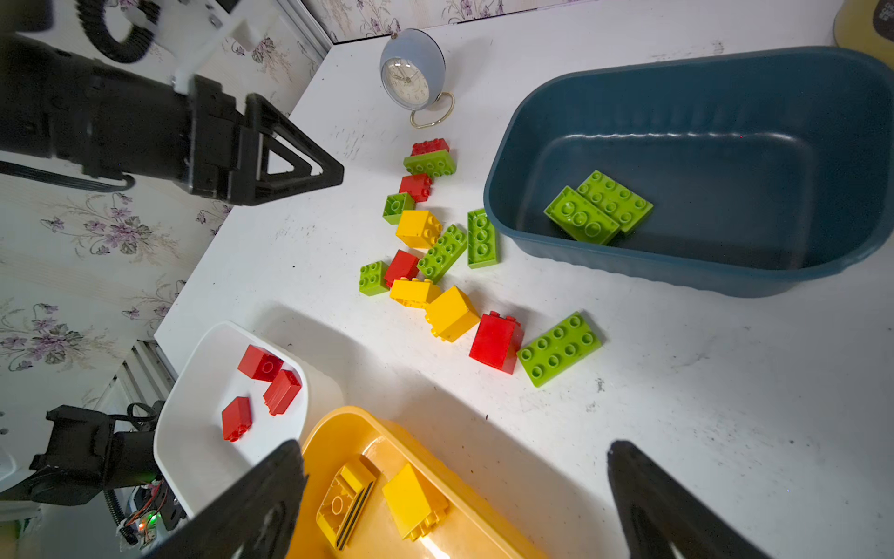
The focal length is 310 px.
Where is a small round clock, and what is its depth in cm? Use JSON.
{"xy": [411, 63], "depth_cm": 39.9}
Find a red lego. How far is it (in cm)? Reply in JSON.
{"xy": [501, 332], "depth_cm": 26.8}
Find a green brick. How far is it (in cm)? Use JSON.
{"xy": [569, 342], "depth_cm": 26.0}
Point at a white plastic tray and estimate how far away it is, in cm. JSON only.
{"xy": [203, 462], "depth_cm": 37.9}
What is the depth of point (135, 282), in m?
0.621
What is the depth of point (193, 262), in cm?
68.6
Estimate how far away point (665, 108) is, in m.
0.276
